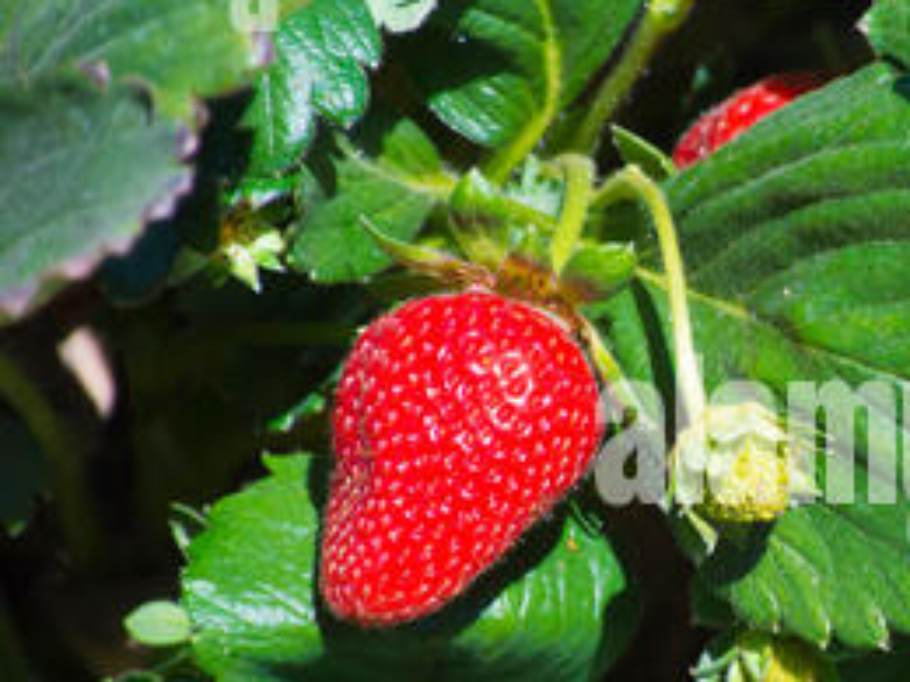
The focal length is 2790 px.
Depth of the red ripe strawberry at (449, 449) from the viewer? Approximately 30.7cm
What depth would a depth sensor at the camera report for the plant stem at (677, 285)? Approximately 31.0cm
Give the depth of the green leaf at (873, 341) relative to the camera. Approximately 31.9cm
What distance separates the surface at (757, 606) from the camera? Approximately 31.8cm
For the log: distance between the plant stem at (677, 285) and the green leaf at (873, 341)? Approximately 2.4cm
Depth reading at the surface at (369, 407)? Approximately 31.1cm
